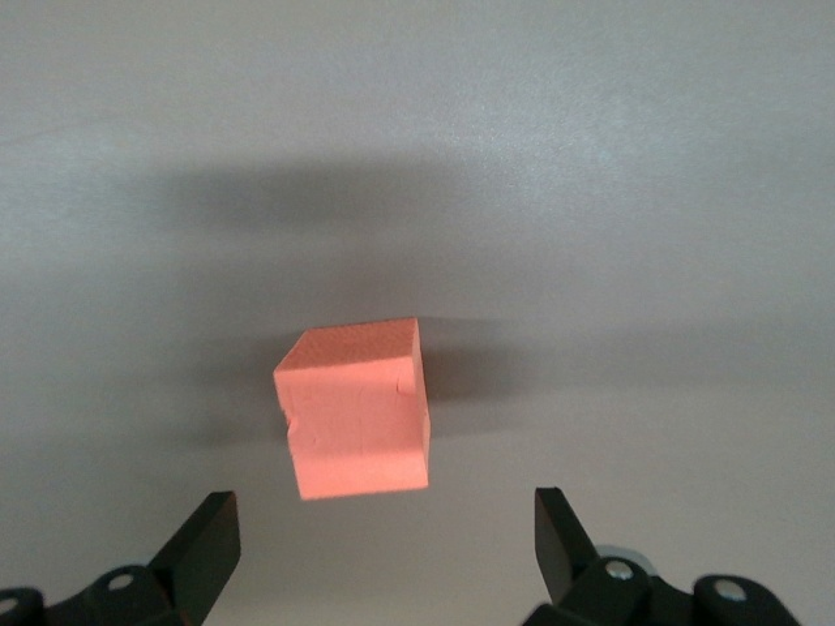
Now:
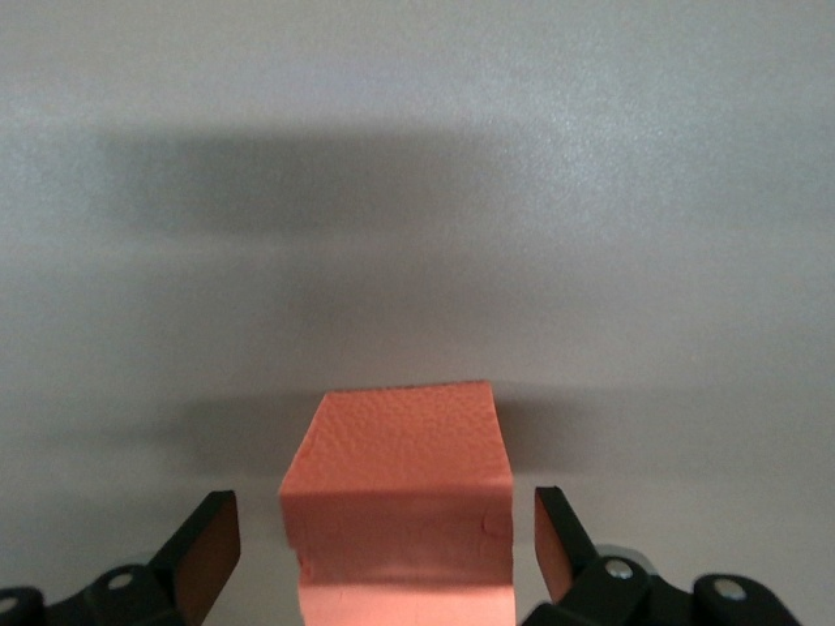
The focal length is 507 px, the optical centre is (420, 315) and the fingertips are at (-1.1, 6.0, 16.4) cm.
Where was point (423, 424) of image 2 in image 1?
[367, 339]
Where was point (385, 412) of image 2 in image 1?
[344, 336]
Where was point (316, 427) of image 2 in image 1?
[298, 345]
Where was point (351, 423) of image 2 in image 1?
[321, 342]
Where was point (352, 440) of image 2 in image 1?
[321, 349]
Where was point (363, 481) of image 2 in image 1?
[328, 365]
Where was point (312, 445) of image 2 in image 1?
[295, 353]
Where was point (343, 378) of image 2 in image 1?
[319, 321]
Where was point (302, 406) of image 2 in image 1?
[289, 339]
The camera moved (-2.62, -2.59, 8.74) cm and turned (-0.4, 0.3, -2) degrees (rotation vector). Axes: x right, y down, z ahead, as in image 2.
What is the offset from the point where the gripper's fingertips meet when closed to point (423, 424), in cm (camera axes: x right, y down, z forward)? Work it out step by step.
In image 1: (367, 339)
Lens distortion: small
With the camera's turn undone = (367, 339) rotated by (0.4, -0.3, 2) degrees = (364, 334)
Disparity in y = 334 − 424 = -90 px
Pixels from centre = 334 − 315 = 19 px
Depth = (focal length × move down − pixels from centre × move ahead) / disparity = (507 × (-2.59) − 19 × 8.74) / (-90) = (-1313.13 − 166.06) / (-90) = -1479.19 / (-90) = 16.4 cm
Right of the camera = (x − centre x) × depth / focal length = (423 − 420) × 16.4 / 507 = 0.1 cm
Down from the camera = (y − centre y) × depth / focal length = (424 − 315) × 16.4 / 507 = 3.5 cm
From the fingertips = (right, down, depth) − fingertips = (0.1, 3.5, 16.4) − (-1.1, 6.0, 16.4) = (1.2, -2.5, 0.0) cm
Between the fingers? no
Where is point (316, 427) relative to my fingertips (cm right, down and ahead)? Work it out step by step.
In image 1: (298, 345)
Lens distortion: small
With the camera's turn undone = (298, 345) rotated by (0.4, -0.3, 2) degrees = (294, 337)
Disparity in y = 337 − 427 = -90 px
Pixels from centre = 337 − 315 = 22 px
Depth = (focal length × move down − pixels from centre × move ahead) / disparity = (507 × (-2.59) − 22 × 8.74) / (-90) = (-1313.13 − 192.28) / (-90) = -1505.41 / (-90) = 16.7 cm
Right of the camera = (x − centre x) × depth / focal length = (316 − 420) × 16.7 / 507 = -3.4 cm
Down from the camera = (y − centre y) × depth / focal length = (427 − 315) × 16.7 / 507 = 3.7 cm
From the fingertips = (right, down, depth) − fingertips = (-3.4, 3.7, 16.7) − (-1.1, 6.0, 16.4) = (-2.3, -2.3, 0.3) cm
Between the fingers? no
